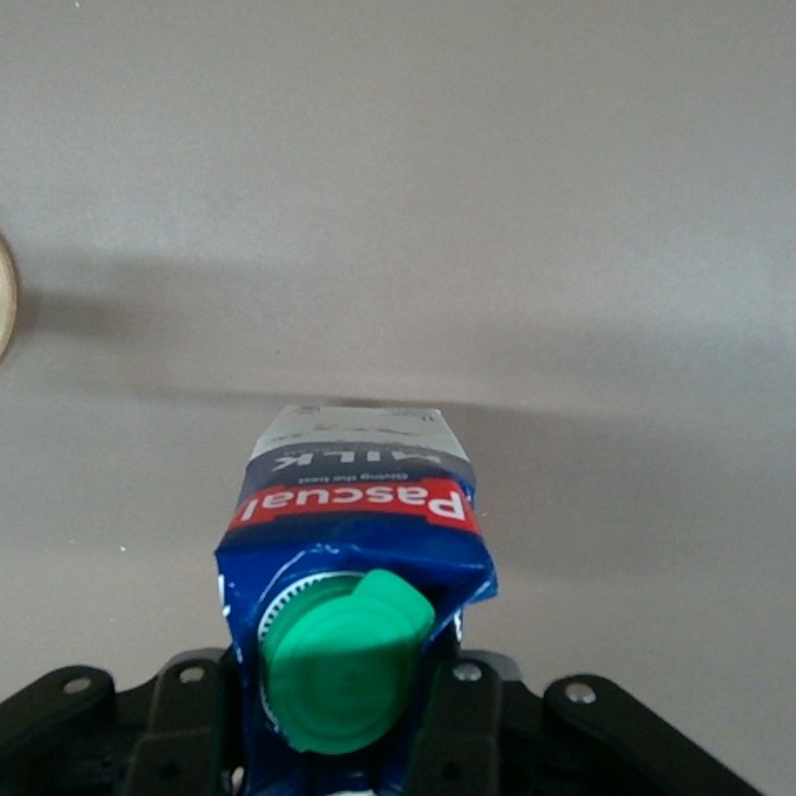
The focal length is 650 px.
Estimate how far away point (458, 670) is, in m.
0.118
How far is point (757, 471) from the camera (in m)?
0.378
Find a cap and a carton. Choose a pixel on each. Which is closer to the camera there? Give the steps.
Cap: pixel (340, 697), depth ~ 11.6 cm
Carton: pixel (350, 496), depth ~ 15.2 cm
Comparison: 11.6 < 15.2
Answer: cap
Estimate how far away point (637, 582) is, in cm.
38.8
